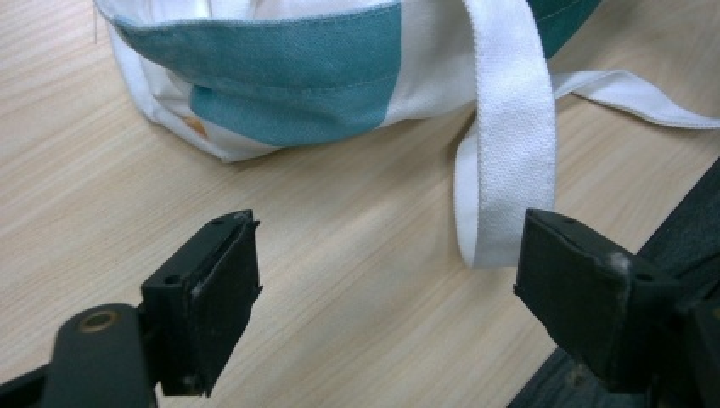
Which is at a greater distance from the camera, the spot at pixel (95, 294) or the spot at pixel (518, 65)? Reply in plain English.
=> The spot at pixel (95, 294) is the more distant one.
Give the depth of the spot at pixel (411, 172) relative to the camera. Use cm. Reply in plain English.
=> 18.5 cm, roughly.
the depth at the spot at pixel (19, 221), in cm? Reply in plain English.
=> It's 16.2 cm away.
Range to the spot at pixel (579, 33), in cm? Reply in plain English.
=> 23.4 cm, roughly.
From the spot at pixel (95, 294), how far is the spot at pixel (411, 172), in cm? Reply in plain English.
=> My estimate is 15.0 cm.
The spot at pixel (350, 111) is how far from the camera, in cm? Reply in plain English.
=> I'd say 13.8 cm.
